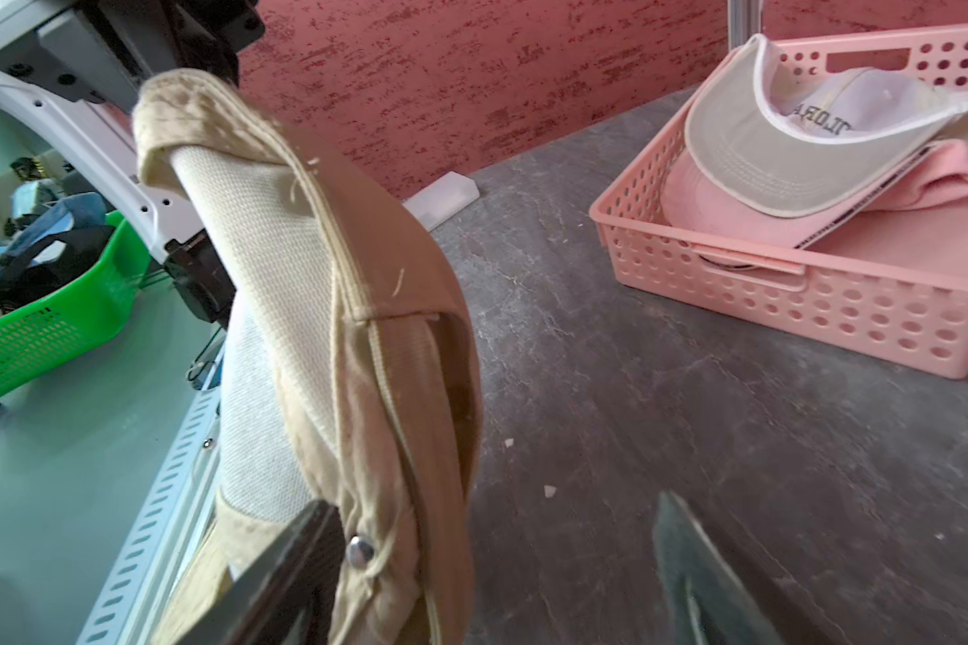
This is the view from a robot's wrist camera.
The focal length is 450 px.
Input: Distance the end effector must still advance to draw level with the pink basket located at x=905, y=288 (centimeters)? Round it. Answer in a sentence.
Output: Depth-wise, along the approach, the pink basket located at x=905, y=288 lies in front of the fingers by 16 centimeters.
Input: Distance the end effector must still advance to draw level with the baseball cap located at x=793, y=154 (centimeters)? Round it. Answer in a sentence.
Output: Depth-wise, along the approach, the baseball cap located at x=793, y=154 lies in front of the fingers by 34 centimeters.
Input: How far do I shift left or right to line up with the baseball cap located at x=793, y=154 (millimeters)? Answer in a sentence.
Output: The off-center distance of the baseball cap located at x=793, y=154 from the gripper centerline is 265 millimeters to the right.
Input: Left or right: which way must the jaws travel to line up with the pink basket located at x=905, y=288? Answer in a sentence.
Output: Relative to my fingers, the pink basket located at x=905, y=288 is on my right.
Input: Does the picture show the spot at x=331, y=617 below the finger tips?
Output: Yes.
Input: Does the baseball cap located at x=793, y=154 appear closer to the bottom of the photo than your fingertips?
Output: No.
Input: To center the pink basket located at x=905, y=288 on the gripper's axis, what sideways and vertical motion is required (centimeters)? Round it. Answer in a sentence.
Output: The sideways and vertical offset from the gripper's axis to the pink basket located at x=905, y=288 is 23 centimeters to the right and 3 centimeters down.
